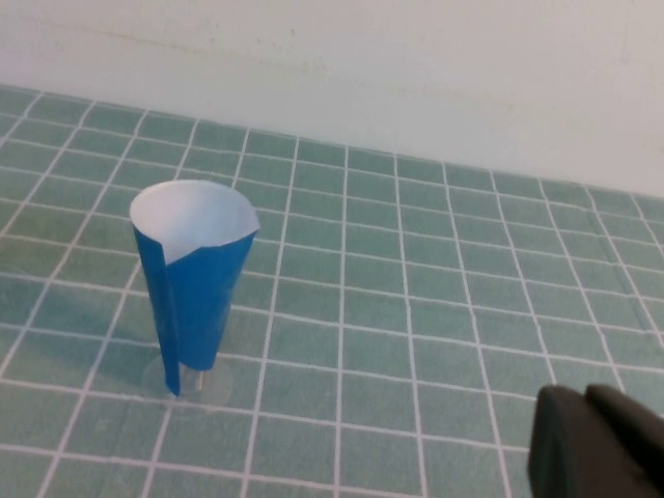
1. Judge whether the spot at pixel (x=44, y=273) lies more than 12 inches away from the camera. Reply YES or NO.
YES
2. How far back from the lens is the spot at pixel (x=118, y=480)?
12.9 inches
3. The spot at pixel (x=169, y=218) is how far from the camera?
12.4 inches
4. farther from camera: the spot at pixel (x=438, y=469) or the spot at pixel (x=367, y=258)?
the spot at pixel (x=367, y=258)
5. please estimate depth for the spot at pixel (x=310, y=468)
14.0 inches
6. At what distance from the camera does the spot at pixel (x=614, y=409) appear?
4.0 inches
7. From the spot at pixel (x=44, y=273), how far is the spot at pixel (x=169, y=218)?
6.3 inches
